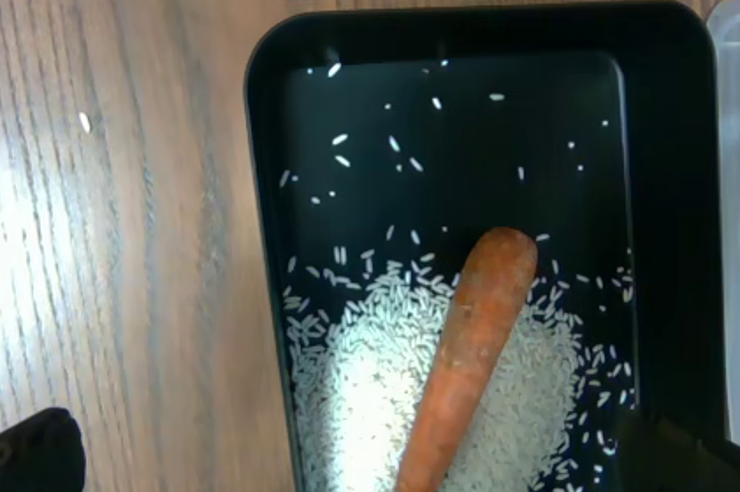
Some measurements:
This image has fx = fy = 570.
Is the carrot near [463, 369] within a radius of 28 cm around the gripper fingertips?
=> Yep.
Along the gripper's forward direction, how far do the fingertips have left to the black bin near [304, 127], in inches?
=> 5.9
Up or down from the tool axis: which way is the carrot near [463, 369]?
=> down
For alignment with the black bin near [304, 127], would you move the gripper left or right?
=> left
